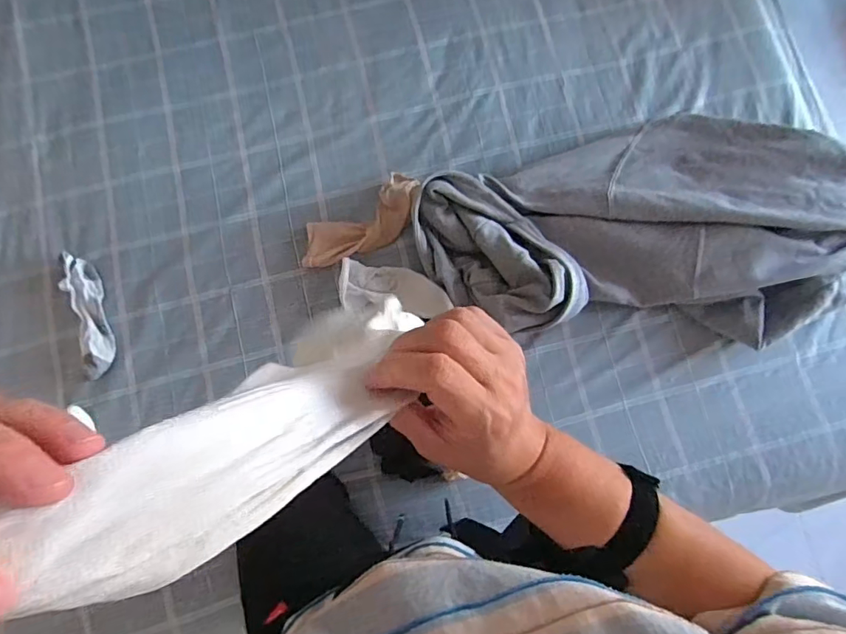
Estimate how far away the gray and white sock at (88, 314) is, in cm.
80.5
